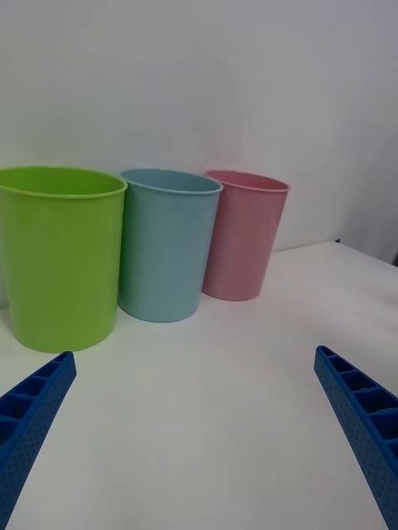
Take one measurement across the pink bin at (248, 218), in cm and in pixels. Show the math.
Physical size ≈ 26.0 cm
Opposite edges: (244, 299), (248, 173)
Size in the image = √((248 - 244)² + (299 - 173)²) = 126 px
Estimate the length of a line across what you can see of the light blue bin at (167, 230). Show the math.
Physical size ≈ 26.8 cm
Opposite edges: (168, 322), (172, 170)
Size in the image = √((172 - 168)² + (322 - 170)²) = 152 px
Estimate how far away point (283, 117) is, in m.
0.722
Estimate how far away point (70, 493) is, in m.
0.283
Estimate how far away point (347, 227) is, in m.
1.112
